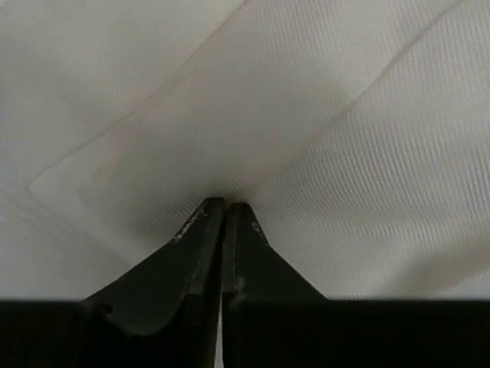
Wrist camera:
In the left-right direction, the clothing at (397, 69) is displaced from the claw by 45 millimetres to the right.
The gripper's remaining advance to be level with the clothing at (397, 69) is 24 millimetres.
